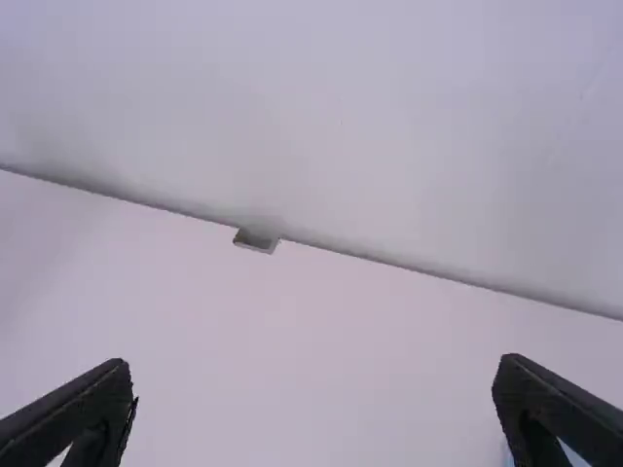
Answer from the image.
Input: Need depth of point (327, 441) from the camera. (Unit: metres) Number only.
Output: 0.396
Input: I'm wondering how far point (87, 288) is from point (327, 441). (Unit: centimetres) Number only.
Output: 37.5
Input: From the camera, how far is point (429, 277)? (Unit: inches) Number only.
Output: 20.4
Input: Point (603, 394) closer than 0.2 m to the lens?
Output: nope
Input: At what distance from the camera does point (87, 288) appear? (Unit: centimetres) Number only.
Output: 51.8
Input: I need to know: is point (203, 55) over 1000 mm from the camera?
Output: nope
